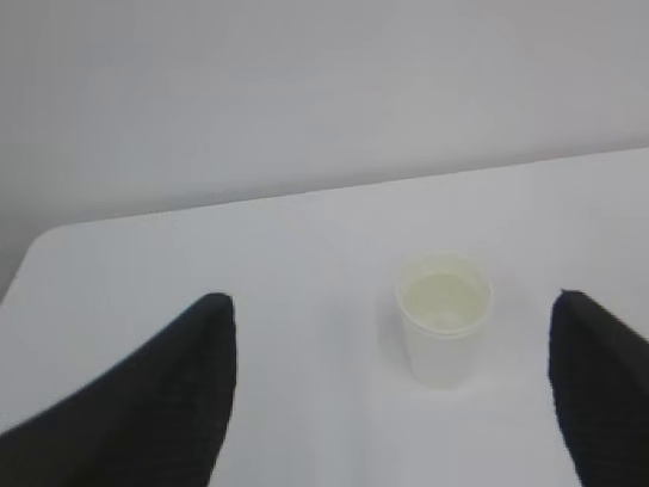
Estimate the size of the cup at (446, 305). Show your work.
True span ~ 9.8 cm
Endpoints: (436, 254), (461, 379)
Span in the image = sqrt((461 - 436)**2 + (379 - 254)**2) = 127 px
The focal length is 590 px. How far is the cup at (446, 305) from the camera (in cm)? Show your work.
Distance from the camera = focal length * true span / span in the image = 590 * 9.8 / 127 = 45.5 cm
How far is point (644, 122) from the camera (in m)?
0.687
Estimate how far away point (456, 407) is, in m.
0.446
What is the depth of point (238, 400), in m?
0.462
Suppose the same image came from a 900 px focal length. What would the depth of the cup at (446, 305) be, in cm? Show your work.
Distance from the camera = focal length * true span / span in the image = 900 * 9.8 / 127 = 69.4 cm
